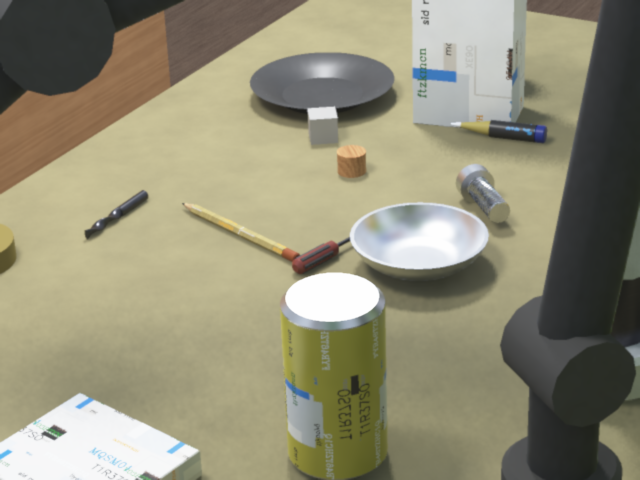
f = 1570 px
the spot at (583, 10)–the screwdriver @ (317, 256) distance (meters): 3.0
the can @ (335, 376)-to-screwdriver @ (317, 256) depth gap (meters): 0.3
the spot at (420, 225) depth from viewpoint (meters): 1.3
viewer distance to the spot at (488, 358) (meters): 1.1
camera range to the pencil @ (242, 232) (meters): 1.3
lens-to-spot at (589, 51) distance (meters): 1.6
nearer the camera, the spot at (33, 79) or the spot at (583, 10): spot at (33, 79)
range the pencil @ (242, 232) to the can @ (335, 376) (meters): 0.4
